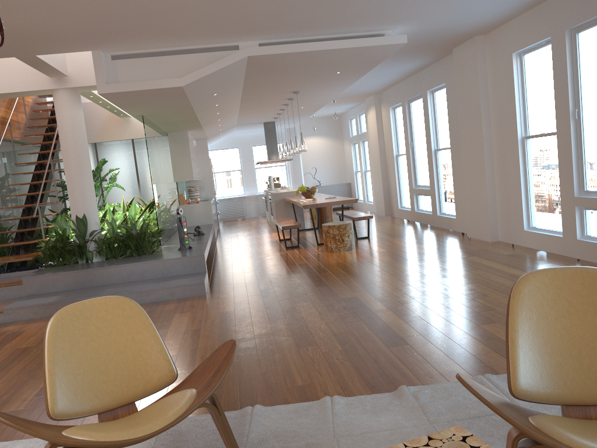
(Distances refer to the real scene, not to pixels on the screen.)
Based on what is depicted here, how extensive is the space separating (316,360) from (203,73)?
3.51 metres

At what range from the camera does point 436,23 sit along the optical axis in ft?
19.1

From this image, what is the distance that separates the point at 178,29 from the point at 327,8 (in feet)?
4.73

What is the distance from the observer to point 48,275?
6.00 metres

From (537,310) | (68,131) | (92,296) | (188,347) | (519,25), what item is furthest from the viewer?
(68,131)

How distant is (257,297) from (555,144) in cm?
364

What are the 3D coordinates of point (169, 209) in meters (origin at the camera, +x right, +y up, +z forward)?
(-2.26, 0.25, 9.05)

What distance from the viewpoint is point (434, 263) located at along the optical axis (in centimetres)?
600

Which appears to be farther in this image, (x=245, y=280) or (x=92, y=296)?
(x=245, y=280)

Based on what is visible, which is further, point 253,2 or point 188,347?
point 253,2

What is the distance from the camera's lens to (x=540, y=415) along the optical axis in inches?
65.6

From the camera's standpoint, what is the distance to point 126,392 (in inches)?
91.5

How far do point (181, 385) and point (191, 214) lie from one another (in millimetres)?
8303

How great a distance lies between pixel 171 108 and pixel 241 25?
2.35 m

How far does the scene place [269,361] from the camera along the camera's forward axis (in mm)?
3437

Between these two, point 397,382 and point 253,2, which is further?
point 253,2

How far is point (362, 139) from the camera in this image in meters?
13.2

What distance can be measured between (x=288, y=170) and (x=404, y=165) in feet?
18.7

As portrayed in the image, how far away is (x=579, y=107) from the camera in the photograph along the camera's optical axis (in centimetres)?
519

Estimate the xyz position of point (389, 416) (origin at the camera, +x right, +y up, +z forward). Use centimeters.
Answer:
(44, -93, 252)

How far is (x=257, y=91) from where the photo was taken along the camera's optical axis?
8.07m

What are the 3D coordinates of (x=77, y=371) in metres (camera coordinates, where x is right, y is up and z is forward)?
(-0.97, -0.65, 2.27)

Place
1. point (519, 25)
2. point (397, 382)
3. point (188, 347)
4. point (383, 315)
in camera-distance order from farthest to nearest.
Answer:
1. point (519, 25)
2. point (383, 315)
3. point (188, 347)
4. point (397, 382)
